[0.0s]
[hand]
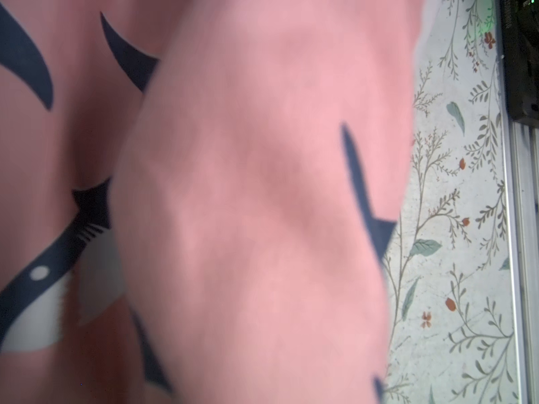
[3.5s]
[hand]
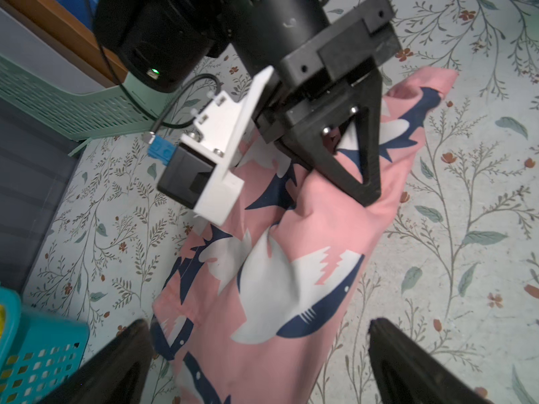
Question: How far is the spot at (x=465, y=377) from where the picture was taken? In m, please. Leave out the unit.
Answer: 0.176

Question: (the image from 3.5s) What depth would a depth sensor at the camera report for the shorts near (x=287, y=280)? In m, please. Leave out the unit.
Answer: 0.158

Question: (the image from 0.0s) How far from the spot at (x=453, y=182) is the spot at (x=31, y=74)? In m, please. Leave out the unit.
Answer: 0.258

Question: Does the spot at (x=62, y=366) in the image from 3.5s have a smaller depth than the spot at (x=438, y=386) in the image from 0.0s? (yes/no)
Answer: No

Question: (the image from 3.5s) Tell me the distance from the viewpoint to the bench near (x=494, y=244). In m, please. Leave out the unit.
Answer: 0.199

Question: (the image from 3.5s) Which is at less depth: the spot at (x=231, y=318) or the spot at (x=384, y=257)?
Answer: spot at (x=231, y=318)

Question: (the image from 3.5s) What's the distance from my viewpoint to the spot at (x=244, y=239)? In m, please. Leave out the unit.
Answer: 0.235

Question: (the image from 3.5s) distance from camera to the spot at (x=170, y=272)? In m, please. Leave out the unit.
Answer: 0.282

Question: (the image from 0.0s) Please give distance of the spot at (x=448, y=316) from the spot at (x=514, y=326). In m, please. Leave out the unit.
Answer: 0.075

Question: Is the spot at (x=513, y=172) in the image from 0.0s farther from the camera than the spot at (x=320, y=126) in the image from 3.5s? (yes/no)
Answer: Yes

